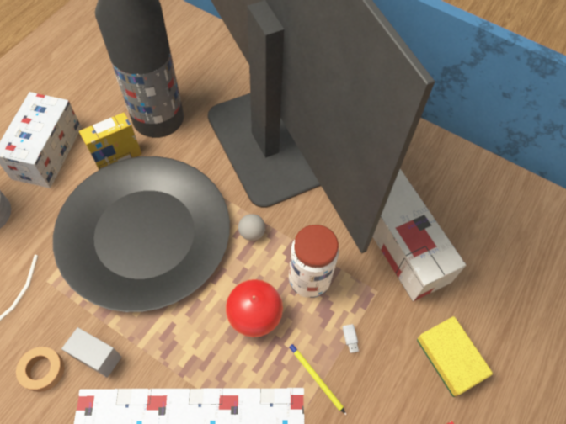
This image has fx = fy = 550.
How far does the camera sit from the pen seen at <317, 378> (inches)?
The picture puts the pen seen at <317, 378> at a depth of 29.4 inches.

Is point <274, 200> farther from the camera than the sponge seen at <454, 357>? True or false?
True.

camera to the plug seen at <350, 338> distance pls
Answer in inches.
The plug seen at <350, 338> appears at a camera distance of 30.4 inches.

